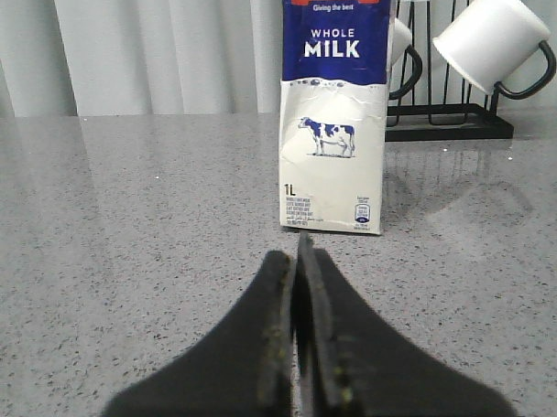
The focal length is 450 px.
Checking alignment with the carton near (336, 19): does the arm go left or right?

I'd say right.

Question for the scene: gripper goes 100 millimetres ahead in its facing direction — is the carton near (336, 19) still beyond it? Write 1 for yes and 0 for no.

1

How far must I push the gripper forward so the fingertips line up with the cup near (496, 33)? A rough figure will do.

Approximately 39 centimetres.

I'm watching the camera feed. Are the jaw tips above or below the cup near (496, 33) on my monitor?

In the 2D image, the jaw tips are below the cup near (496, 33).

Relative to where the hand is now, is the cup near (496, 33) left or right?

Right!

